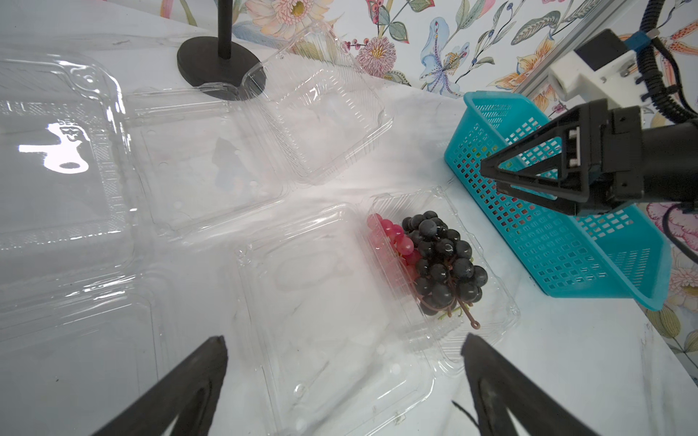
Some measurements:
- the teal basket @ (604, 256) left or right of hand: right
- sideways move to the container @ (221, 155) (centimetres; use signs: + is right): -14.1
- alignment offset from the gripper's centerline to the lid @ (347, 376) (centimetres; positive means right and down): [0.1, 13.0]
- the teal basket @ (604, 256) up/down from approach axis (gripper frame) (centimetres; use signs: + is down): 8.4
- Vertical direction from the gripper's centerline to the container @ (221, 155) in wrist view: up
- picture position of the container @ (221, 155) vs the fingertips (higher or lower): higher
